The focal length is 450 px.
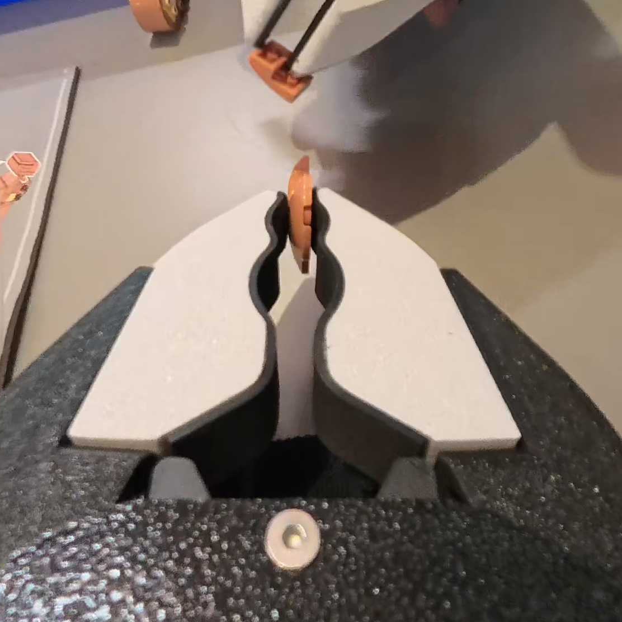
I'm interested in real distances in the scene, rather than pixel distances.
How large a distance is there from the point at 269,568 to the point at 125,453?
0.026m

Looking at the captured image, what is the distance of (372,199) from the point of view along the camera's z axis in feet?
0.609

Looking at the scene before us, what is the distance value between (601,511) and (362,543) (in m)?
0.031

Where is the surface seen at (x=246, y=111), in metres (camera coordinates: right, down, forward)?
(-0.033, -0.101, 0.208)

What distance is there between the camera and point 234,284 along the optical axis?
90 millimetres

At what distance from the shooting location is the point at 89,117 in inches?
8.59

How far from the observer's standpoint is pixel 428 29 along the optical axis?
212 millimetres

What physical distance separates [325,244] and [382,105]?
13.4 cm

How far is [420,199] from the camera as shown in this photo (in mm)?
183

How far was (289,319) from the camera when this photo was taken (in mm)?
173

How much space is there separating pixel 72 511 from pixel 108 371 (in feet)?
0.069

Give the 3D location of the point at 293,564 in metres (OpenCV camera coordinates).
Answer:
(-0.002, 0.027, 0.055)

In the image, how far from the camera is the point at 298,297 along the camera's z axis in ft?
0.576

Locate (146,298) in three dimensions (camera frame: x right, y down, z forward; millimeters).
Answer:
(-32, -3, 86)

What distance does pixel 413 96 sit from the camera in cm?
20.0

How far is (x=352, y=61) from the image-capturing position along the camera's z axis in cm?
21.1

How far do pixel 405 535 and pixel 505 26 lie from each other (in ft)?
0.799
